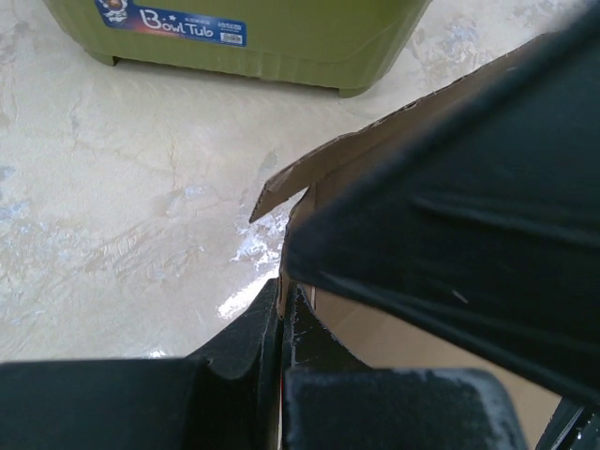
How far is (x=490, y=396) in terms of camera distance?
32 mm

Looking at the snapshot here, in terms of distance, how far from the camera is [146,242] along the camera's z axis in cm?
31.9

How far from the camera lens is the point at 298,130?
14.98 inches

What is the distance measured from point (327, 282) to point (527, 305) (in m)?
0.039

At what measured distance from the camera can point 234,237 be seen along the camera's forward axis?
33.3 cm

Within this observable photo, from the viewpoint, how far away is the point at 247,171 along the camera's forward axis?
357mm

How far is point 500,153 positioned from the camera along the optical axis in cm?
6.1

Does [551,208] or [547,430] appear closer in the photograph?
[551,208]

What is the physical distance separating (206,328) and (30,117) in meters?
0.260

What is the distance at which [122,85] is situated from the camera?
1.200 ft

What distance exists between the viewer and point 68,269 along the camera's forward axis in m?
0.302

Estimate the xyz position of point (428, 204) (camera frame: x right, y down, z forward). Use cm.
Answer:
(2.3, -0.4, 6.8)

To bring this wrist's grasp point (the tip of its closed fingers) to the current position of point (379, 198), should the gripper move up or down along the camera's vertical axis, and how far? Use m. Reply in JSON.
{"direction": "up", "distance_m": 0.030}

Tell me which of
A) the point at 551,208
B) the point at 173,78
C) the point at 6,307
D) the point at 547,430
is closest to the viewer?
the point at 551,208

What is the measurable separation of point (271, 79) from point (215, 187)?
12.4 cm

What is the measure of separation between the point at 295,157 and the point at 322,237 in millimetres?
298

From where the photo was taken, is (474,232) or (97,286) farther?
(97,286)

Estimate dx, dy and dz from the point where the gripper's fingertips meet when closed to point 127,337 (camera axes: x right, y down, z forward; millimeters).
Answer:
(-136, 64, 144)

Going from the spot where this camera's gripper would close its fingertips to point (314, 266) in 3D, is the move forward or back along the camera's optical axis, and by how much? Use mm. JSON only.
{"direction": "back", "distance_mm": 64}

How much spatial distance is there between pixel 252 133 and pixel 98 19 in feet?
0.520

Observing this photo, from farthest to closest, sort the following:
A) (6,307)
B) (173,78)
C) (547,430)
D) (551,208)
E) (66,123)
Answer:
(173,78) > (66,123) > (547,430) > (6,307) > (551,208)

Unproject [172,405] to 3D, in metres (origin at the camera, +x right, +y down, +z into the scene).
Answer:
(-0.012, 0.016, 0.032)

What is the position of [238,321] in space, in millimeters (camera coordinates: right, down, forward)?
(-18, 25, 99)

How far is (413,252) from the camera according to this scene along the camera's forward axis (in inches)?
2.80

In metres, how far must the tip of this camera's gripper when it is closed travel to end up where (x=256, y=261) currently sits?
0.185

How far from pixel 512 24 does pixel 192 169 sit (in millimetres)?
465

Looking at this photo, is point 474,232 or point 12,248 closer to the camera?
point 474,232
